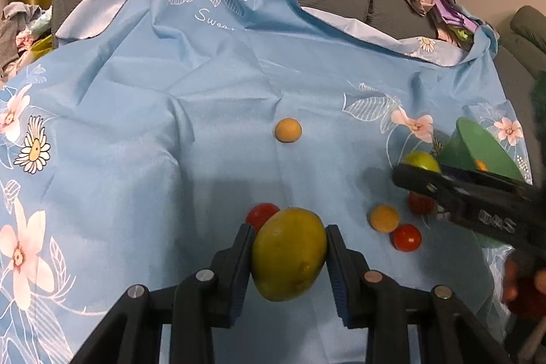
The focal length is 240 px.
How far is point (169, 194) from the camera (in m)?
0.139
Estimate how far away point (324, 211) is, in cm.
20.3
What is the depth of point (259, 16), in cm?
38.0
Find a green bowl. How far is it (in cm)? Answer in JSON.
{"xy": [472, 143], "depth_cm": 30.9}
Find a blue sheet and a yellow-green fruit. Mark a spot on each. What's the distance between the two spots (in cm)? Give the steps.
Blue sheet: at (132, 150), depth ≈ 14.6 cm
Yellow-green fruit: at (288, 258), depth ≈ 9.1 cm
Difference across the image ≈ 12.8 cm
Depth difference = 14.6 − 9.1 = 5.5 cm
Distance = √(difference across the image² + depth difference²) = √(12.8² + 5.5²) = 13.9 cm
